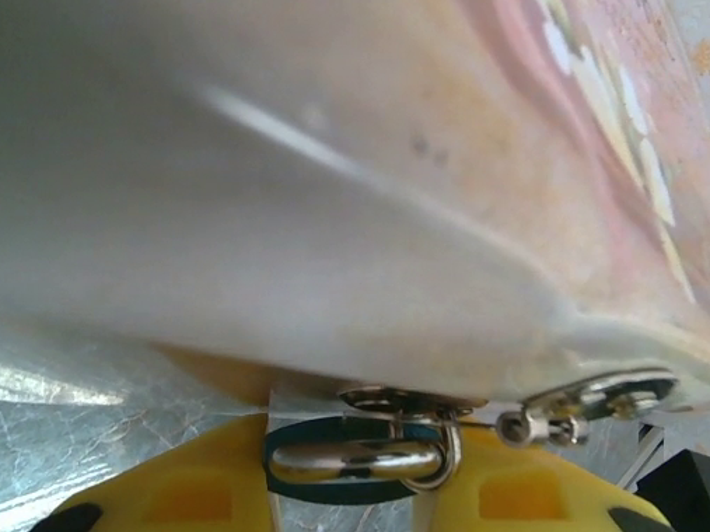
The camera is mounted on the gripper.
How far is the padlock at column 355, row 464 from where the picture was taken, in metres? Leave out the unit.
0.068

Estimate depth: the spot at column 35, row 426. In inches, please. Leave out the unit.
5.6

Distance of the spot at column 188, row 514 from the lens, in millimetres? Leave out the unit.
73

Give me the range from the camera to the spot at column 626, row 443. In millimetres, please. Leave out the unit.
517

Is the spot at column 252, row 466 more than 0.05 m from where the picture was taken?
Yes

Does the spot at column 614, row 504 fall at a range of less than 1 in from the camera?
No

